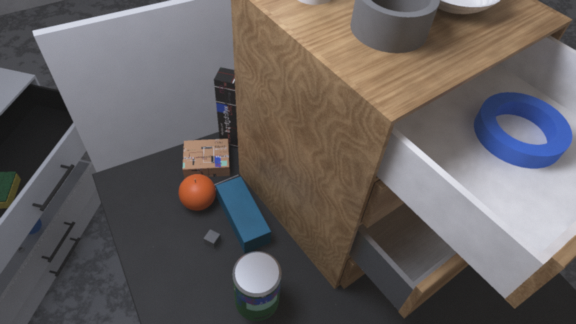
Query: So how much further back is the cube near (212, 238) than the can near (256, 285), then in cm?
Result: around 14.3 cm
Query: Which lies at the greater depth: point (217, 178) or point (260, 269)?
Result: point (217, 178)
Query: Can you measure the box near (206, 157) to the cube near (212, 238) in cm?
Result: around 18.3 cm
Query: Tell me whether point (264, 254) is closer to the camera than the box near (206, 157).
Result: yes
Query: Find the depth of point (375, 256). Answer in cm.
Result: around 62.7 cm
